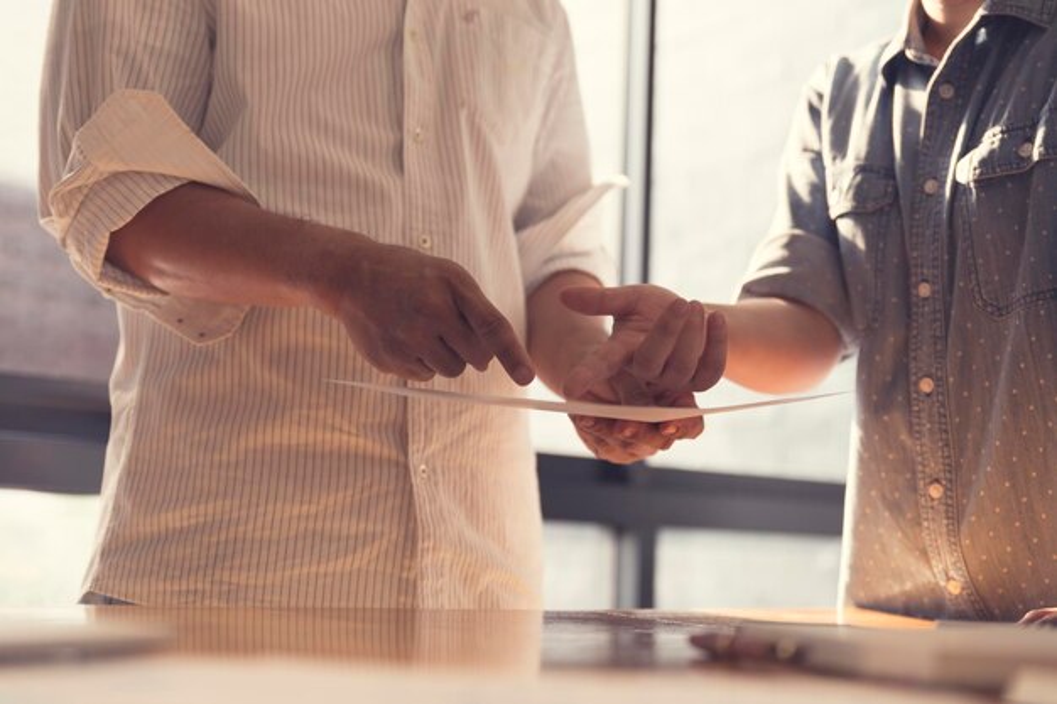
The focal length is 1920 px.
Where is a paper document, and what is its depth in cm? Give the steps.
Pixel: (581, 404)
Edge pixels: (333, 379), (840, 394)
Size in pixels = √((840 − 333)² + (394 − 379)²) = 507 px
True size ≈ 32.0 cm
Distance = focal length × true size ÷ size in pixels = 1920 × 32.0 ÷ 507 = 121.2 cm
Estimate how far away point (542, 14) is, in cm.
153.5
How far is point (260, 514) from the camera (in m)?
1.306
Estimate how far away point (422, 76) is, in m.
1.415
